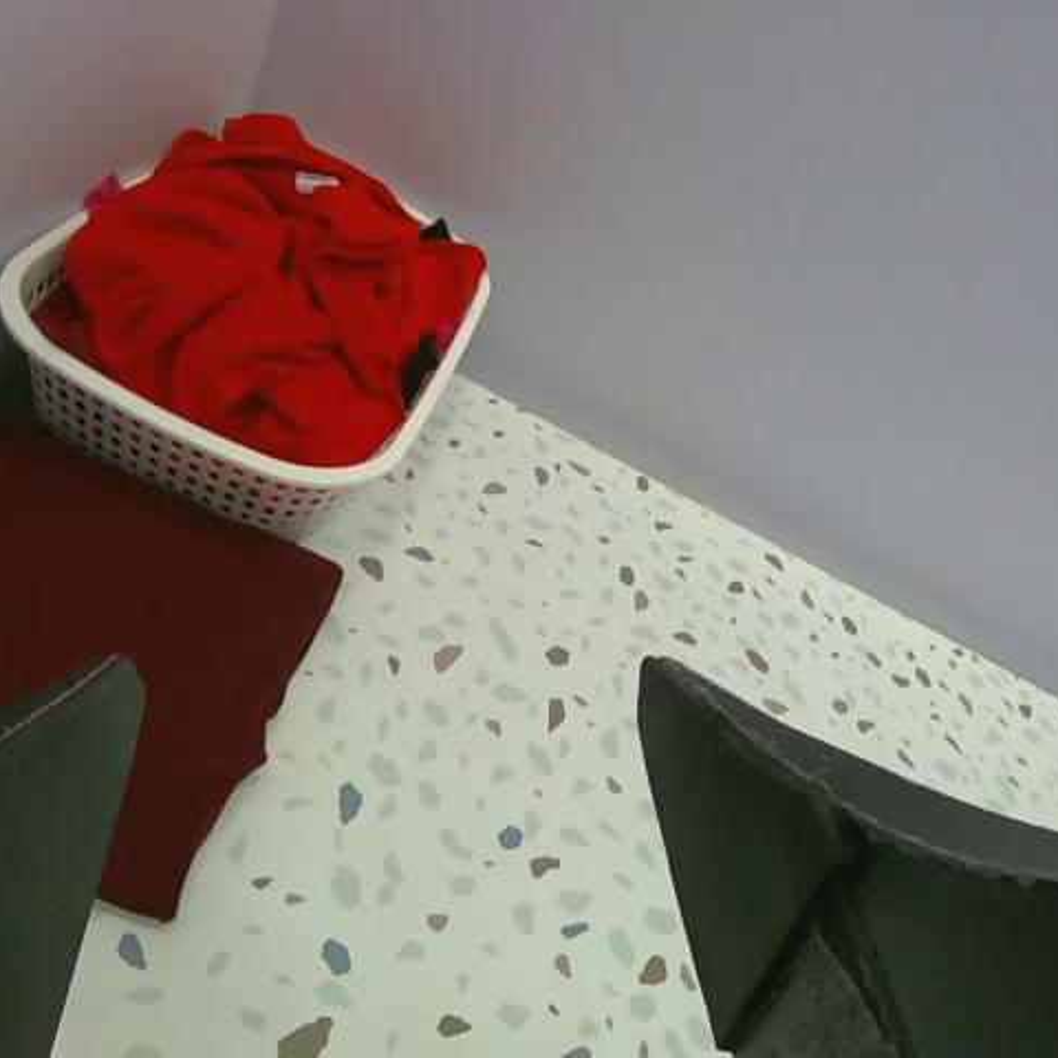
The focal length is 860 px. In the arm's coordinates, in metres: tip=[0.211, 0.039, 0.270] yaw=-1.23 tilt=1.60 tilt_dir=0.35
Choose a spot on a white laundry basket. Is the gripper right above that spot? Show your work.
White laundry basket: pixel (155, 439)
Going straight down, the gripper lands at: (155, 1049)
Offset right in the picture ≈ -0.064 m
Offset up in the picture ≈ 0.260 m
Picture right, in the arm's axes = (cos(yaw), sin(yaw)) = (cos(-1.23), sin(-1.23)) = (0.334, -0.942)
Picture up, in the arm's axes = (-sin(yaw), cos(yaw)) = (0.942, 0.334)
Move = offset right * picture right + offset up * picture up = -0.064 * (0.334, -0.942) + 0.260 * (0.942, 0.334) = (0.224, 0.147) m
Target = tip + move = (0.211, 0.039) + (0.224, 0.147) = (0.435, 0.186) m
Length of the move = sqrt(0.224^2 + 0.147^2) = 0.268 m
Lined up (within 0.02 m)? 0.268 >= 0.02, so no
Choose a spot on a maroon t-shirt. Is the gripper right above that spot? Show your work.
Maroon t-shirt: pixel (1, 596)
Going straight down, the gripper lands at: (155, 1049)
Offset right in the picture ≈ -0.110 m
Offset up in the picture ≈ 0.174 m
Picture right, in the arm's axes = (cos(yaw), sin(yaw)) = (cos(-1.23), sin(-1.23)) = (0.334, -0.942)
Picture up, in the arm's axes = (-sin(yaw), cos(yaw)) = (0.942, 0.334)
Move = offset right * picture right + offset up * picture up = -0.110 * (0.334, -0.942) + 0.174 * (0.942, 0.334) = (0.127, 0.162) m
Target = tip + move = (0.211, 0.039) + (0.127, 0.162) = (0.338, 0.201) m
Length of the move = sqrt(0.127^2 + 0.162^2) = 0.206 m
Lined up (within 0.02 m)? 0.206 >= 0.02, so no
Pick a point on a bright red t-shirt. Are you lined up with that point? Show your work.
Bright red t-shirt: pixel (267, 265)
Going straight down, the gripper lands at: (155, 1049)
Offset right in the picture ≈ -0.031 m (measured parallel to the ground, though from here the point appears right of the landing spot)
Offset up in the picture ≈ 0.359 m
Picture right, in the arm's axes = (cos(yaw), sin(yaw)) = (cos(-1.23), sin(-1.23)) = (0.334, -0.942)
Picture up, in the arm's axes = (-sin(yaw), cos(yaw)) = (0.942, 0.334)
Move = offset right * picture right + offset up * picture up = -0.031 * (0.334, -0.942) + 0.359 * (0.942, 0.334) = (0.328, 0.149) m
Target = tip + move = (0.211, 0.039) + (0.328, 0.149) = (0.539, 0.188) m
Length of the move = sqrt(0.328^2 + 0.149^2) = 0.360 m
Lined up (within 0.02 m)? 0.360 >= 0.02, so no
